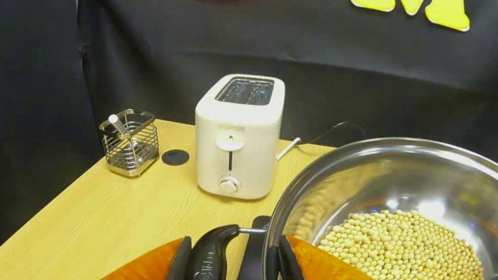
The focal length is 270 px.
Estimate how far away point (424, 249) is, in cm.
17.6
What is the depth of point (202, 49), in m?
0.678
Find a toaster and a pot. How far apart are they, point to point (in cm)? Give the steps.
Toaster: pixel (239, 134), depth ≈ 36.3 cm
Pot: pixel (421, 214), depth ≈ 21.6 cm
Gap in the image plane ≈ 20.8 cm
Depth gap = 36.3 − 21.6 = 14.7 cm
Total distance = √(gap in the image plane² + depth gap²) = √(20.8² + 14.7²) = 25.5 cm
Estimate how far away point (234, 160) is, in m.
0.381
